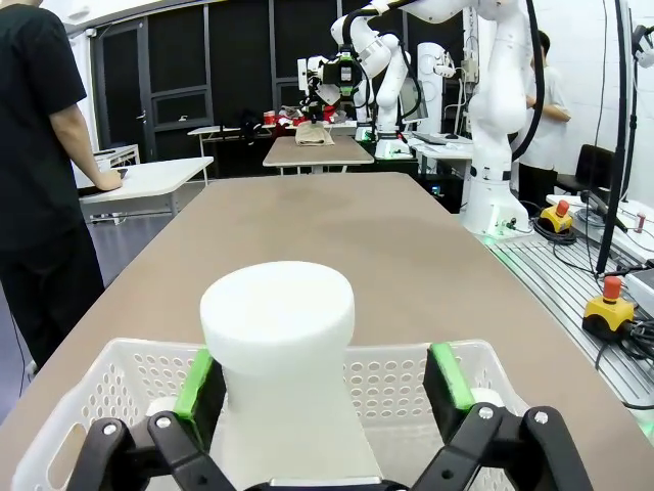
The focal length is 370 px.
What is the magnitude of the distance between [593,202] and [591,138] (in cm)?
232.0

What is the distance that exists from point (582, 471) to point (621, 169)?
749 mm

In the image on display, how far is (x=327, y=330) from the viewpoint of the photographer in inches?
3.90

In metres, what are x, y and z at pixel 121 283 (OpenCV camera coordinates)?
(-0.301, 0.047, 0.487)

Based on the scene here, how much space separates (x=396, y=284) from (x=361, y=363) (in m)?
0.25

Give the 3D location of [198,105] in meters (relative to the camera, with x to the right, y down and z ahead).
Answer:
(-1.730, -1.995, 4.581)

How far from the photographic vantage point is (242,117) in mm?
4001

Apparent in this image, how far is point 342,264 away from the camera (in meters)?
0.54

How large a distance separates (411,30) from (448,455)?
5563 millimetres

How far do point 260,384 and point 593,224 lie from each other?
3.853 feet

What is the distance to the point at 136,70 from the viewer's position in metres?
4.21

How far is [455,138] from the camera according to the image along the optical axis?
104.96 inches

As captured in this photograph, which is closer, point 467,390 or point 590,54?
point 467,390

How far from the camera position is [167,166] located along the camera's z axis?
1.43 metres

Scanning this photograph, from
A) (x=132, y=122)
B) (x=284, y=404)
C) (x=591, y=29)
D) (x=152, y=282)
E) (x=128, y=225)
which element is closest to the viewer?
(x=284, y=404)

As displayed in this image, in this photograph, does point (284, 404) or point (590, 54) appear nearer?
point (284, 404)

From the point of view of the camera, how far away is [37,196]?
74.8cm

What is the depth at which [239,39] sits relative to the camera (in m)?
4.24

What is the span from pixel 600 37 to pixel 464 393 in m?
3.59

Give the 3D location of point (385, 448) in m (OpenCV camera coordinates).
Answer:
(0.045, 0.145, 0.245)

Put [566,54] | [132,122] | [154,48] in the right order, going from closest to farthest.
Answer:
[566,54]
[154,48]
[132,122]

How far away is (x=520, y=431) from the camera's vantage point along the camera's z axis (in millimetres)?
88

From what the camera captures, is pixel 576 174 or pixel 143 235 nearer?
pixel 576 174
